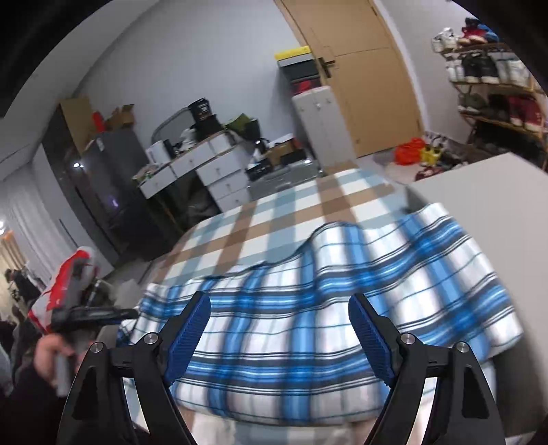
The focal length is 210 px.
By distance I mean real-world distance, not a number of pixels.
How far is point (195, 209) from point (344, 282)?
1747mm

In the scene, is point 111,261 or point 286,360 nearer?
point 286,360

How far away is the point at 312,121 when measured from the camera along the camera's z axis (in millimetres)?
1235

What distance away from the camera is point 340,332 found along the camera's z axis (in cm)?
19.3

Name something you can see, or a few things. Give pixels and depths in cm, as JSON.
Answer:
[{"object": "checked bedspread", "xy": [274, 219], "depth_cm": 51.5}, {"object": "blue plaid shirt", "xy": [325, 308], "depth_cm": 21.8}]

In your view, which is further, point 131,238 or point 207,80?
point 131,238

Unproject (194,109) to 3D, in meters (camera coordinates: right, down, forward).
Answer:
(-0.608, -0.908, 1.243)

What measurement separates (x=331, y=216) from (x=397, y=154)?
1367mm

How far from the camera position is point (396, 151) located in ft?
4.51

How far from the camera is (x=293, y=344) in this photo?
20.2 centimetres

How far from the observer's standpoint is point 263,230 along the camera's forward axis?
492 mm

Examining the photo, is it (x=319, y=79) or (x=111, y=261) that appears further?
(x=111, y=261)

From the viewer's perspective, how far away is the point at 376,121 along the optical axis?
160.8cm

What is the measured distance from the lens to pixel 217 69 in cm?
137.7

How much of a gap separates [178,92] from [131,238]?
60.17 inches

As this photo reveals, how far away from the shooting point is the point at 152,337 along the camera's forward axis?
7.1cm

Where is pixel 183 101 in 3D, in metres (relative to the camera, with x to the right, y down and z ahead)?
(-0.877, -1.237, 1.526)

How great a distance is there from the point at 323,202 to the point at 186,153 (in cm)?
131.8
